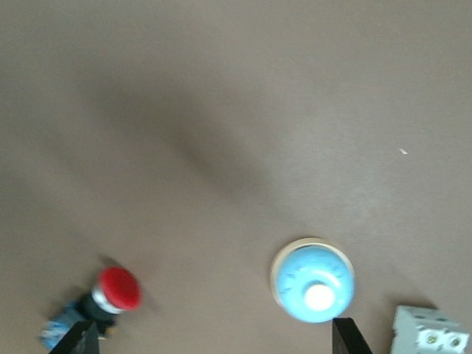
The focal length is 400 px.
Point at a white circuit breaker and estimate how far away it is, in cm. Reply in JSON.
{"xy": [434, 346], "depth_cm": 27.8}
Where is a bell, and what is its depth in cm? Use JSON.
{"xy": [312, 282], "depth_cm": 28.1}
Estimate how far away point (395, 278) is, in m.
0.319
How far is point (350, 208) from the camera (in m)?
0.312
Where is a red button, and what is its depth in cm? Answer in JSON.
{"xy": [108, 291], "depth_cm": 29.5}
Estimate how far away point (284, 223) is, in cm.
31.4
